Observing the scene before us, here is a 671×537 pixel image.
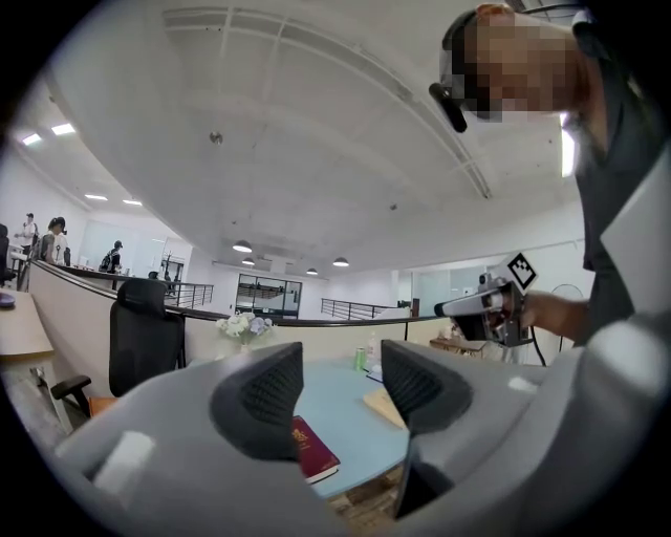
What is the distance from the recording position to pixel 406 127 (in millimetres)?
1795

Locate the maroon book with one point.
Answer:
(315, 453)

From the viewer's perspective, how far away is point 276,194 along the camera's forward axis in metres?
3.422

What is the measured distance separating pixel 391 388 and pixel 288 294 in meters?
7.714

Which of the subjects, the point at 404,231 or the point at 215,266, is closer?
the point at 404,231

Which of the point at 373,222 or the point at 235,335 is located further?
the point at 373,222

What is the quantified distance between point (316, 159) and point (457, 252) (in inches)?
138.10

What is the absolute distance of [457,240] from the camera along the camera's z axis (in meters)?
3.029

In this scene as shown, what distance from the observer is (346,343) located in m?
1.122

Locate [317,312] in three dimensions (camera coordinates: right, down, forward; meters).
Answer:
(-0.969, 2.286, 7.338)

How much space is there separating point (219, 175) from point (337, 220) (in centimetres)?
318.6

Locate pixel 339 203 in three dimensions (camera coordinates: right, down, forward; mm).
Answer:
(46, -1510, 3767)

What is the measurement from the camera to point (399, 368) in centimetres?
7.1

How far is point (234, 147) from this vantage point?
209.2cm

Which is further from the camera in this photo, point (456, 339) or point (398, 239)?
point (398, 239)

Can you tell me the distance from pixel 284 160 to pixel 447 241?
387.6cm

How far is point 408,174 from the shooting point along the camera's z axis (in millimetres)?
2716

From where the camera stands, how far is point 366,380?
29.88 inches
